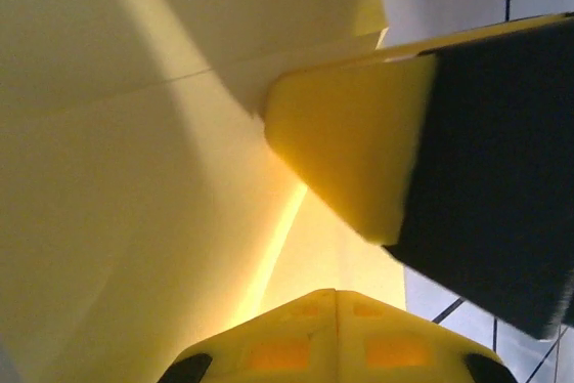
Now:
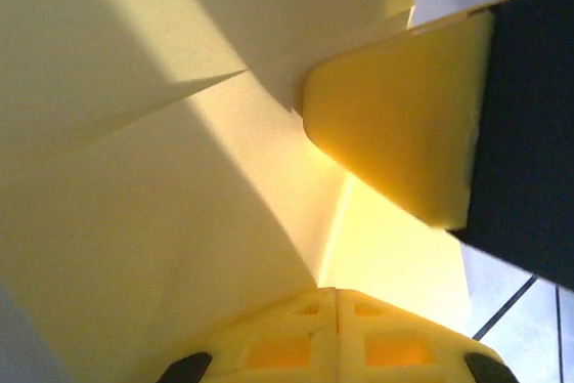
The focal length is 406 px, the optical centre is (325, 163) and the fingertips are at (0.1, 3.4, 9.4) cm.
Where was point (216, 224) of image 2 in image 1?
[168, 218]
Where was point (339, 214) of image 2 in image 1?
[290, 217]
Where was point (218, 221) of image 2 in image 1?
[171, 215]
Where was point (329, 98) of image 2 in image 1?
[291, 109]
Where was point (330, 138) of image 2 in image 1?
[288, 147]
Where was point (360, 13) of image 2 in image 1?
[332, 29]
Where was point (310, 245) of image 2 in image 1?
[259, 245]
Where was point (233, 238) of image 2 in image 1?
[184, 233]
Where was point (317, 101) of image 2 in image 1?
[279, 110]
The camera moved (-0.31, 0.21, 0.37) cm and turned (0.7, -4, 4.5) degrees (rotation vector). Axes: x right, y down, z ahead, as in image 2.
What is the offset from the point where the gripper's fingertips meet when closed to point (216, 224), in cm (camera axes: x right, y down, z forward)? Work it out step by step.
Same point in image 1: (168, 218)
Lens distortion: small
With the camera's turn undone = (168, 218) rotated by (-0.7, 4, -4.5) degrees = (204, 232)
Parallax in x = 204 - 216 = -12 px
Pixels from centre = 204 - 325 = -121 px
Depth = (focal length * move right - pixels from centre * move ahead) / parallax = (406 * (-0.31) - (-121) * 0.37) / (-12) = (-125.86 - (-44.77)) / (-12) = -81.09 / (-12) = 6.8 cm
Right of the camera = (x - centre x) * depth / focal length = (216 - 325) * 6.8 / 406 = -1.8 cm
Down from the camera = (y - centre y) * depth / focal length = (224 - 163) * 6.8 / 406 = 1.0 cm
Offset = (right, down, depth) - fingertips = (-1.8, 1.0, 6.8) - (0.1, 3.4, 9.4) = (-1.9, -2.4, -2.6) cm
If I closed now, would that point be between the fingertips? no
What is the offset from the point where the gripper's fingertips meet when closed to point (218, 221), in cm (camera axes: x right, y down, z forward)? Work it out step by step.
Same point in image 1: (171, 215)
Lens distortion: small, but there's too little parallax to triangulate reliably
Depth by eye: about 7.6 cm
Right of the camera = (x - centre x) * depth / focal length = (218 - 325) * 7.6 / 406 = -2.0 cm
Down from the camera = (y - centre y) * depth / focal length = (221 - 163) * 7.6 / 406 = 1.1 cm
Offset = (right, down, depth) - fingertips = (-2.0, 1.1, 7.6) - (0.1, 3.4, 9.4) = (-2.1, -2.3, -1.8) cm
If I closed now, would that point be between the fingertips? no
